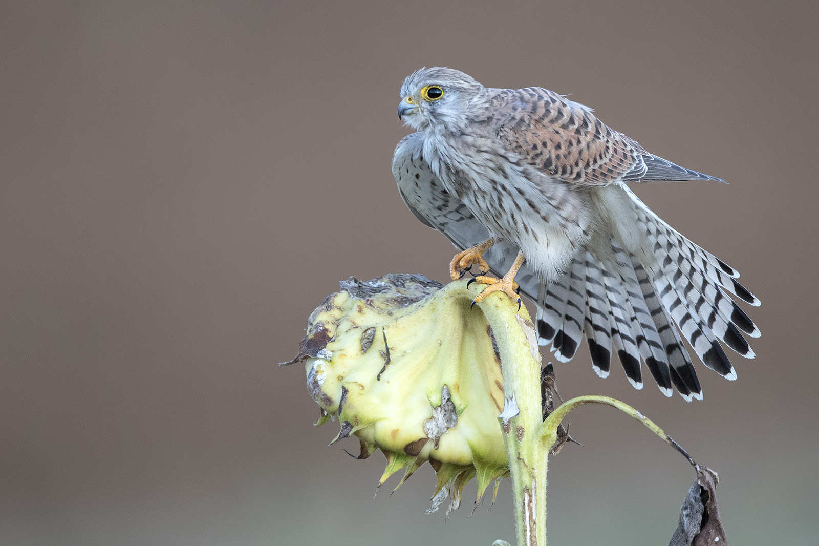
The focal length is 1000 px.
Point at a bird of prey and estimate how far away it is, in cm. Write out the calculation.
Pixel: (567, 227)
Edge pixels: (402, 87), (734, 372)
Size in pixels = sqrt((734 - 402)^2 + (372 - 87)^2) = 438 px
Real size ≈ 30.0 cm
Depth = focal length * real size / size in pixels = 1000 * 30.0 / 438 = 68.5 cm
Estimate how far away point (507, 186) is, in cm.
67.9
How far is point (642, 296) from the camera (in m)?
0.68
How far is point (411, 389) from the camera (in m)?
0.48
